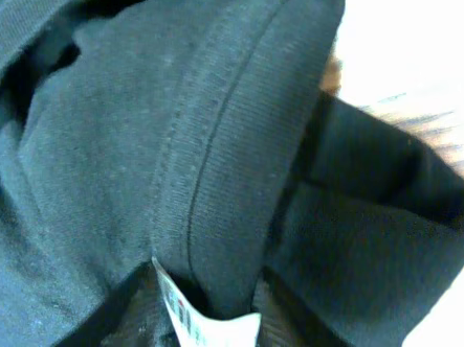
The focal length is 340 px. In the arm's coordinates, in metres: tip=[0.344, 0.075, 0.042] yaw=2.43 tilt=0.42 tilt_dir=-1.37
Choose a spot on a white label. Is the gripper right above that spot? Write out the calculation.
White label: at (204, 329)
Going straight down, the gripper lands at: (201, 281)
Gap right in the image ≈ 0.006 m
Gap up in the image ≈ -0.004 m
Image right, in the arm's axes = (cos(yaw), sin(yaw)) = (cos(2.43), sin(2.43)) = (-0.757, 0.653)
Image up, in the arm's axes = (-sin(yaw), cos(yaw)) = (-0.653, -0.757)
Move = gap right × image right + gap up × image up = 0.006 × (-0.757, 0.653) + (-0.004) × (-0.653, -0.757) = (-0.002, 0.007) m
New position = tip + move = (0.344, 0.075) + (-0.002, 0.007) = (0.342, 0.082) m
Distance to move = √((-0.002)² + 0.007²) = 0.007 m
Lined up (within 0.02 m)? 0.007 < 0.02, so yes
